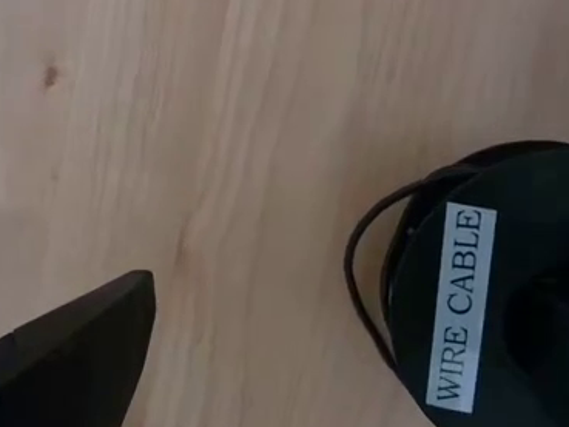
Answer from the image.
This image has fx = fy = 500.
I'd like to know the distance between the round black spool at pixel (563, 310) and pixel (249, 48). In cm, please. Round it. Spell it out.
ten centimetres
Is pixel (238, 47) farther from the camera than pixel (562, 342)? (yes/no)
yes
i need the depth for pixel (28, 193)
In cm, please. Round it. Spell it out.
sixteen centimetres
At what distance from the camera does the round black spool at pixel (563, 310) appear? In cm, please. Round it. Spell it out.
nine centimetres
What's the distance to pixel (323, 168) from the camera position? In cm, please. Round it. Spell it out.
fourteen centimetres
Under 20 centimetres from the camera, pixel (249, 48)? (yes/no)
yes
